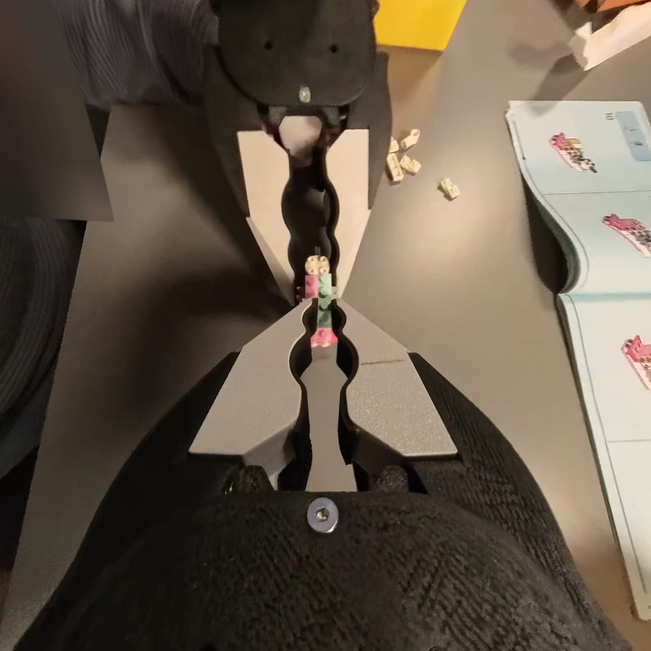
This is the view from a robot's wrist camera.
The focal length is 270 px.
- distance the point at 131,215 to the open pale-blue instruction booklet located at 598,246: 344 mm
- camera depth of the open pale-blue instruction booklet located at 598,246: 190 mm
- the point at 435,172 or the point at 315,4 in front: the point at 315,4
